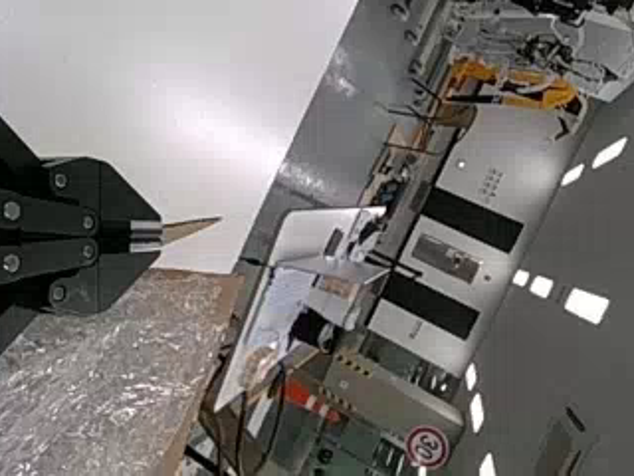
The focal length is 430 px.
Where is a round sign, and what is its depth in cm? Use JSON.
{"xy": [426, 443], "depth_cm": 462.6}
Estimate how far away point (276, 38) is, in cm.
49.3
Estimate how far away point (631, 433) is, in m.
2.954
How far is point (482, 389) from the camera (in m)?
7.775
